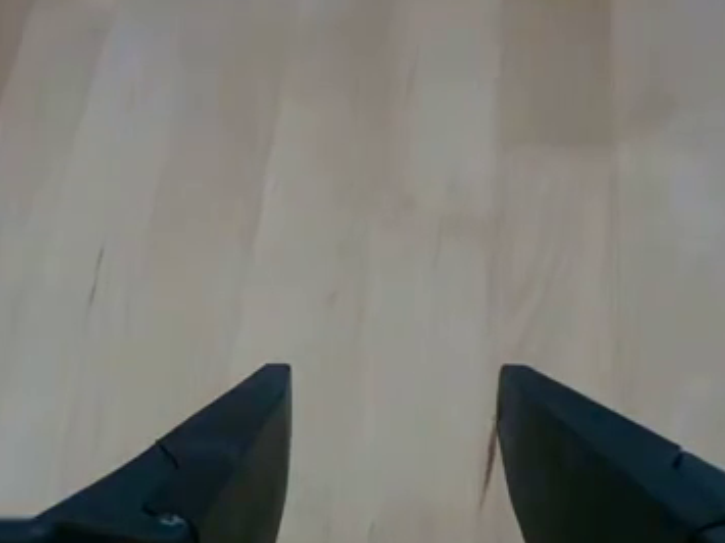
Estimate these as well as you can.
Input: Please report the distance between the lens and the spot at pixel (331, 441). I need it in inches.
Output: Roughly 9.4 inches.
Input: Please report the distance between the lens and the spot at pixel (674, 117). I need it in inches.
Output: Roughly 10.8 inches.
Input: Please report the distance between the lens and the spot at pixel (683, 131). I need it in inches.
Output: Roughly 10.7 inches.
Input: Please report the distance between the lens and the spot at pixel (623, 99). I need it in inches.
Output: Roughly 11.0 inches.
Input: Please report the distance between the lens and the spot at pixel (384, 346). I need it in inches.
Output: Roughly 9.8 inches.
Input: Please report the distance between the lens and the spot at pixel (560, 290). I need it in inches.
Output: Roughly 9.9 inches.
